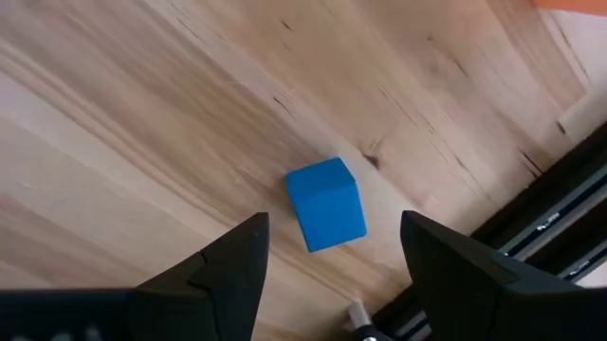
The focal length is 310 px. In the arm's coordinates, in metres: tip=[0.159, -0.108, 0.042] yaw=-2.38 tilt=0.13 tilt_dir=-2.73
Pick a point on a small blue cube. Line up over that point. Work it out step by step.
Small blue cube: at (321, 185)
Spot straight below the gripper: (326, 187)
Offset right in the picture ≈ -0.002 m
Offset up in the picture ≈ -0.001 m
Picture right, in the arm's axes = (cos(yaw), sin(yaw)) = (cos(-2.38), sin(-2.38)) = (-0.724, -0.690)
Picture up, in the arm's axes = (-sin(yaw), cos(yaw)) = (0.690, -0.724)
Move = offset right · picture right + offset up · picture up = -0.002 · (-0.724, -0.690) + (-0.001) · (0.690, -0.724) = (0.001, 0.002) m
Target = tip + move = (0.159, -0.108) + (0.001, 0.002) = (0.160, -0.106) m
Distance to move = √(0.001² + 0.002²) = 0.002 m
Lined up to begin with (within 0.02 m)? 0.002 < 0.02, so yes
